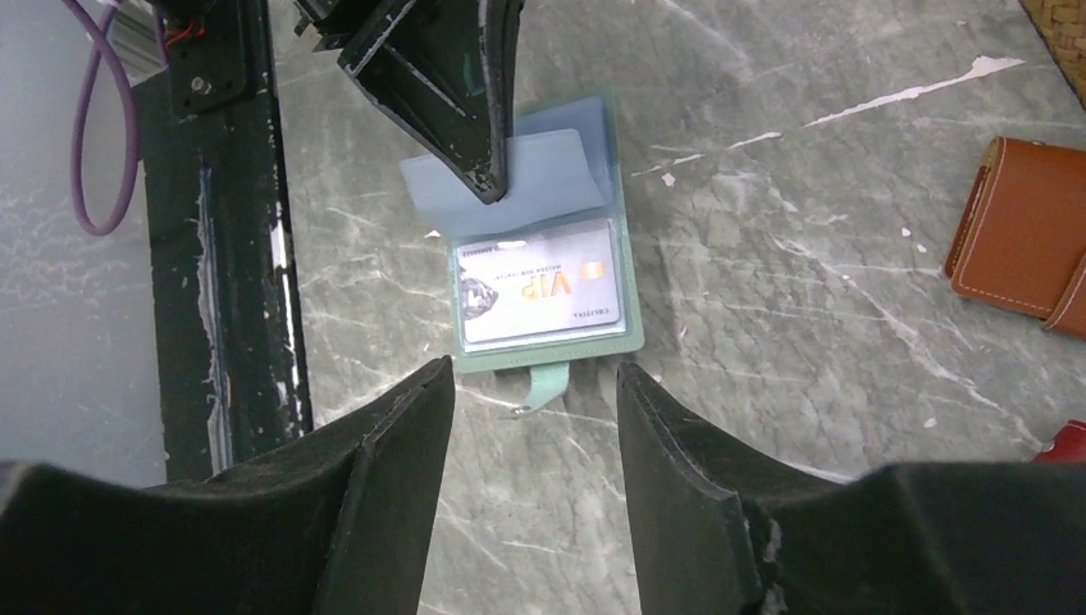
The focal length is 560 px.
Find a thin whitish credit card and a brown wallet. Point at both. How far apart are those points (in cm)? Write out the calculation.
Thin whitish credit card: pixel (537, 278), depth ~ 29.8 cm
Brown wallet: pixel (1016, 262), depth ~ 24.5 cm
Offset in the image plane ~ 21.5 cm
Depth offset = 29.8 - 24.5 = 5.3 cm
Distance = sqrt(offset in the image plane**2 + depth offset**2) = sqrt(21.5**2 + 5.3**2) = 22.1 cm
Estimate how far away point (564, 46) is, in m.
0.341
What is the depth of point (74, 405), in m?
0.422
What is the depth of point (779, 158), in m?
0.297
